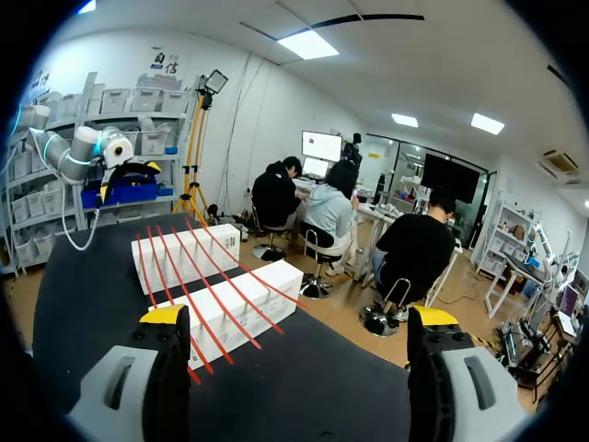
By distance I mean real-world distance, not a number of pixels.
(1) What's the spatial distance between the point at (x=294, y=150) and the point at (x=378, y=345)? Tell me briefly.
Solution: Somewhere around 11.0 feet.
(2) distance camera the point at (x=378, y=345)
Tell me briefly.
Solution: 3.8 feet from the camera.
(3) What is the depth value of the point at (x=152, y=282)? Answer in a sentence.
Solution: It's roughly 1.1 feet from the lens.
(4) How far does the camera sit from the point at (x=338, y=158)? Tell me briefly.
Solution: Somewhere near 7.6 feet.
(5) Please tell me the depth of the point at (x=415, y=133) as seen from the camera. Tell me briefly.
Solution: About 14.2 feet from the camera.
